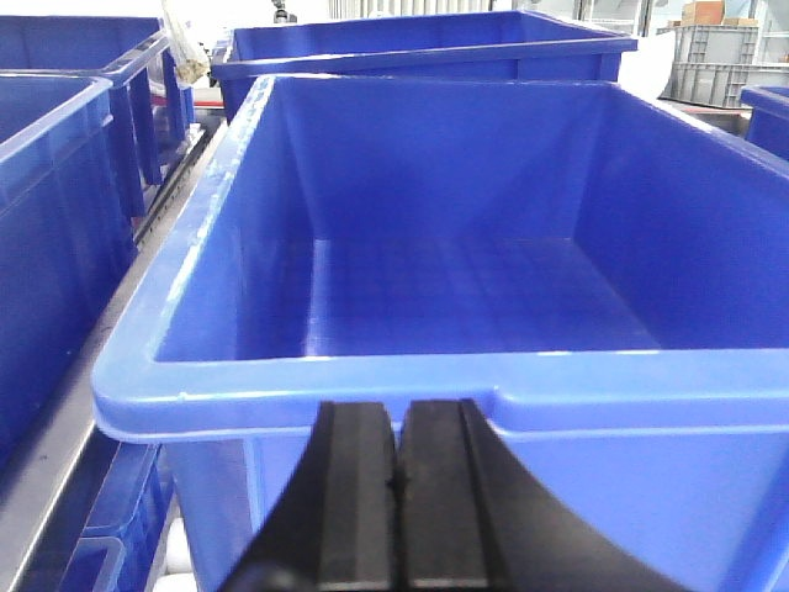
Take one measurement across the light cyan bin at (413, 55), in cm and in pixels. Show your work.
True span ~ 45.8 cm
Edges: (214, 76), (622, 35)
Span in the image = sqrt((622 - 214)**2 + (76 - 35)**2) = 410 px
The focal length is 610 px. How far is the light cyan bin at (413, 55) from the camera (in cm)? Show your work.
Distance = focal length * true span / span in the image = 610 * 45.8 / 410 = 68.1 cm
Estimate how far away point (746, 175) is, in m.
0.397
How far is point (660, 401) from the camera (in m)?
0.181
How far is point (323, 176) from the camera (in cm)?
62.5
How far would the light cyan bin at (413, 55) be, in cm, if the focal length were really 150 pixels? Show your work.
Distance = focal length * true span / span in the image = 150 * 45.8 / 410 = 16.8 cm
